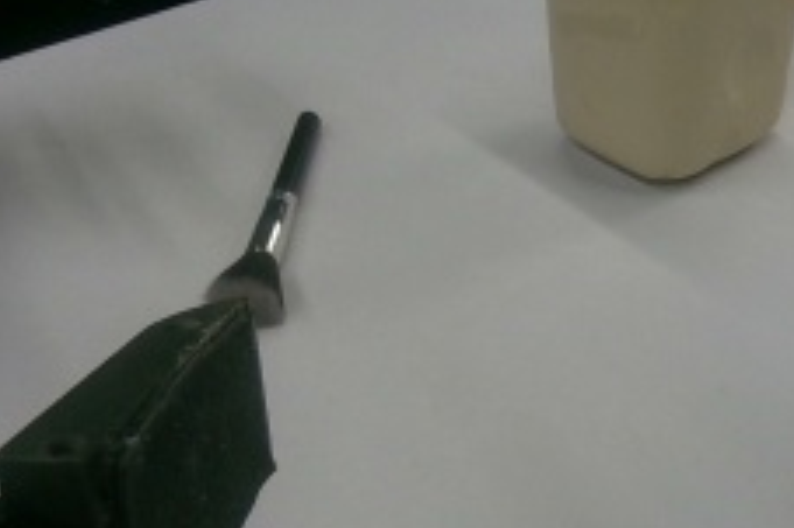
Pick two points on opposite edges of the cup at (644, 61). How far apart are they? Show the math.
Real size ≈ 9.4 cm
Endpoints: (554, 61), (788, 61)
Size in the image = 788 - 554 = 234 px
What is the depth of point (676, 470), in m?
0.22
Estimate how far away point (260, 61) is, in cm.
45.6
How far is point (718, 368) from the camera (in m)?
0.24
